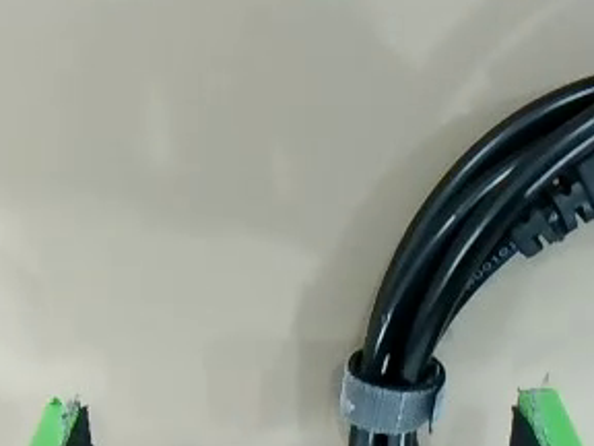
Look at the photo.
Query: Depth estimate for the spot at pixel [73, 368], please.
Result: The depth is 165 mm.
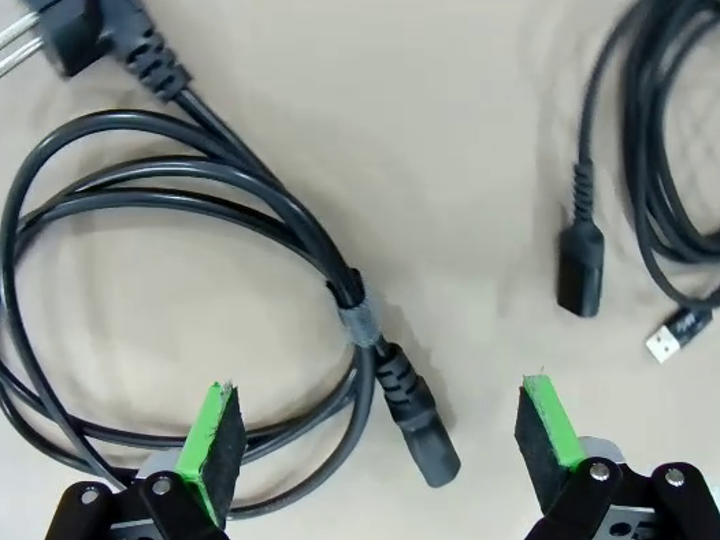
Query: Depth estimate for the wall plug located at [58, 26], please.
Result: The depth is 100 mm.
